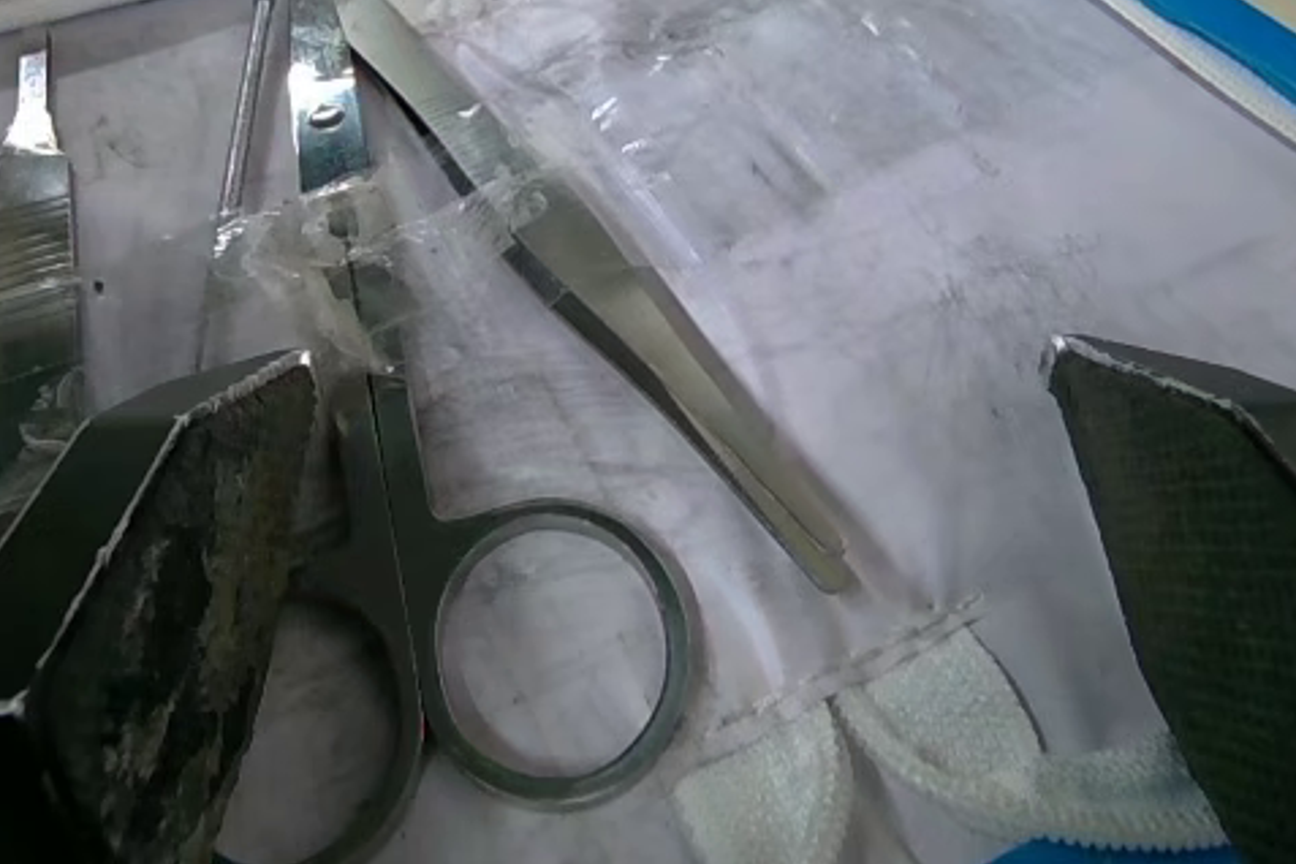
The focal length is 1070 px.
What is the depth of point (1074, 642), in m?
0.087
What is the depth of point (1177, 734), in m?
0.077
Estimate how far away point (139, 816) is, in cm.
6.3
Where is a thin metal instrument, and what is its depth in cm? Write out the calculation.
Pixel: (563, 245)
Endpoints: (565, 322), (632, 258)
Apparent size = sqrt((632 - 565)**2 + (322 - 258)**2) = 93 px
Actual size ~ 1.0 cm
Distance from the camera = focal length * actual size / apparent size = 1070 * 1.0 / 93 = 11.5 cm
